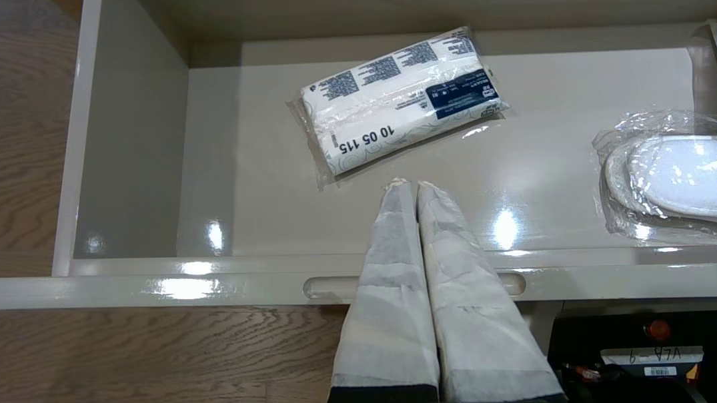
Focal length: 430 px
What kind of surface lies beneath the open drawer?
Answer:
It is a brown surface with a wood-grain pattern.
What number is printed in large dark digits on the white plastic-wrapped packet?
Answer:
10 05 115
I'd like the distance from the camera to the point @ column 463, row 94. Report lengths in cm. Just the number.
Answer:
43.8
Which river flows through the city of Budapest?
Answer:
The Danube
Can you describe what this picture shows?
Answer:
A gripper with two pale, tapered fingers is held over a glossy off-white drawer containing a printed white packet and some white rounded items in clear plastic.
